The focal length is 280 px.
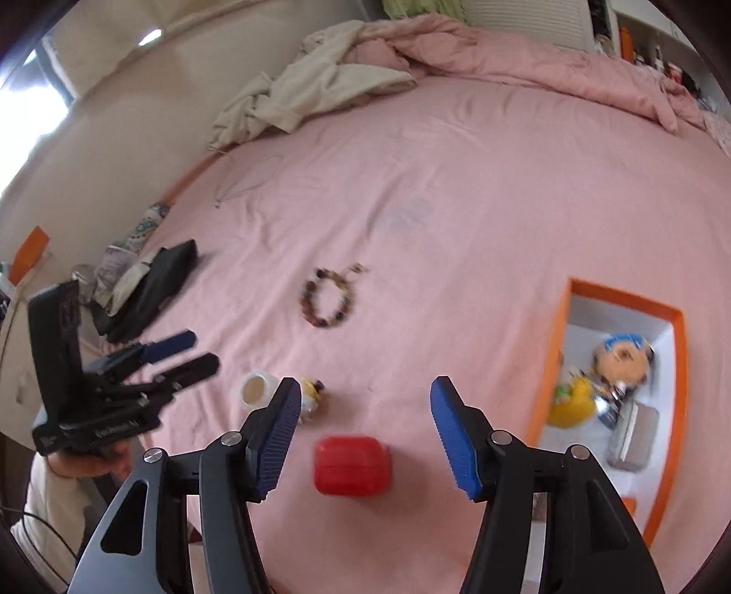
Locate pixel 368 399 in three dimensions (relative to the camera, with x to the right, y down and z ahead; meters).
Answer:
(0.003, 0.080, 0.247)

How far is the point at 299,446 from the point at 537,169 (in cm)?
47.9

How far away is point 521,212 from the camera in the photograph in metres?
0.298

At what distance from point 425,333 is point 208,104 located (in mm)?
1029

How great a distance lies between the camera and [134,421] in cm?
11.6

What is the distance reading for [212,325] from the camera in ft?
1.190

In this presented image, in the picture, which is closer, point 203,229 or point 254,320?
point 254,320

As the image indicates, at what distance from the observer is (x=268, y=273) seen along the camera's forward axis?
1.240 feet

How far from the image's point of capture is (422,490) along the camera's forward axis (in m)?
0.190

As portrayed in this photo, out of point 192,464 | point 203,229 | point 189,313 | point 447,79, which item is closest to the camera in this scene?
point 192,464

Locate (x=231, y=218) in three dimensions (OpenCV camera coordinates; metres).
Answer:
(-0.278, -0.194, 0.521)

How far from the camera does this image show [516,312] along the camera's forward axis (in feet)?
0.790

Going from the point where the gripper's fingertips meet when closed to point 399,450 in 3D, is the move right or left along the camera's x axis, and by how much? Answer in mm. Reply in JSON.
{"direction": "right", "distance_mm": 28}

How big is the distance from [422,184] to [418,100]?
0.434 metres

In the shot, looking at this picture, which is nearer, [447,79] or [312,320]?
[312,320]

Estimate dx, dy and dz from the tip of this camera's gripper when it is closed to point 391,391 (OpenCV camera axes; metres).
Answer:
(0.023, 0.035, 0.114)

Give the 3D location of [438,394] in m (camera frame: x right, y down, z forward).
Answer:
(0.029, 0.033, 0.106)

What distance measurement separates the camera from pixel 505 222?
297mm

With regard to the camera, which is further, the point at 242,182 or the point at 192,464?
the point at 242,182

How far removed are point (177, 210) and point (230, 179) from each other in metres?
0.208

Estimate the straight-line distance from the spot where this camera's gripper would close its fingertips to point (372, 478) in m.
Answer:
0.091

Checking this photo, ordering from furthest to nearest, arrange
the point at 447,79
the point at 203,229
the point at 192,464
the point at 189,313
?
the point at 447,79 → the point at 203,229 → the point at 189,313 → the point at 192,464

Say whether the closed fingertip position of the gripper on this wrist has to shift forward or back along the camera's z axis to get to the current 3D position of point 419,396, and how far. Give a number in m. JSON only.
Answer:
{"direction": "forward", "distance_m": 0.104}

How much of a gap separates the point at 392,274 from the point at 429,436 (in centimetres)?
17.5

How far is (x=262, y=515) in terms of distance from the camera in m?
0.209

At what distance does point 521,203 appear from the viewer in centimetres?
30.5

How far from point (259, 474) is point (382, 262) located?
284 millimetres
